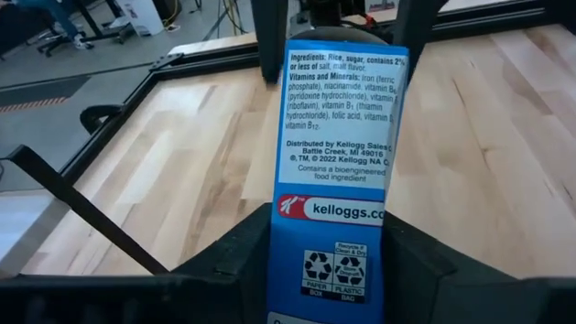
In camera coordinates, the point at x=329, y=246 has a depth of 86 mm.
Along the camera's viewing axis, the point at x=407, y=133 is 361 mm out.
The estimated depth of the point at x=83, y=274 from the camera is 316 mm.
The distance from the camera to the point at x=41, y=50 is 4090 mm.
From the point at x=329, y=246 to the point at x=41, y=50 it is 5479 mm.
